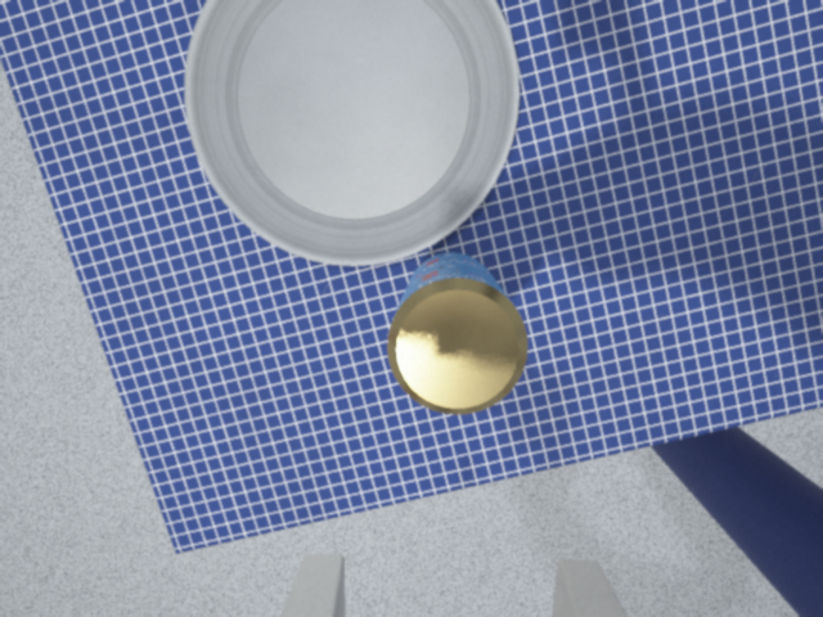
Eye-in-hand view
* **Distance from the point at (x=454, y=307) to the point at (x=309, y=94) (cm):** 18
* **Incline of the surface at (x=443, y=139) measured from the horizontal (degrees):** 0
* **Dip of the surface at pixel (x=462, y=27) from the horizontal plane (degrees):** 25
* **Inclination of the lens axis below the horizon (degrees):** 80
